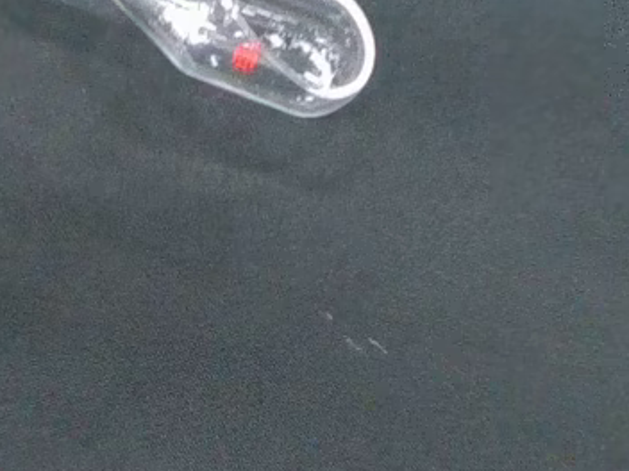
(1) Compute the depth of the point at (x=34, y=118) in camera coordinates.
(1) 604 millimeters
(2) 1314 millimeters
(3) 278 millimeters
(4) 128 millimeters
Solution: 3
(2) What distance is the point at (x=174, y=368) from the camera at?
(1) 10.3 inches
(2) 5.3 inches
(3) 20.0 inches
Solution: 1
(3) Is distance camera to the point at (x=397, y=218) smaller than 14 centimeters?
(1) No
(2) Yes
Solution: 1
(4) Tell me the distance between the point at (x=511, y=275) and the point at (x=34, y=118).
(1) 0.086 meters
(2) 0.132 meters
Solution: 2
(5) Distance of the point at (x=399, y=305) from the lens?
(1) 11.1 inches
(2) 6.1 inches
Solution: 1
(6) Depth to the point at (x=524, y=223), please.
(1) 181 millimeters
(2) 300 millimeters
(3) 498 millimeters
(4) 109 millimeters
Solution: 2
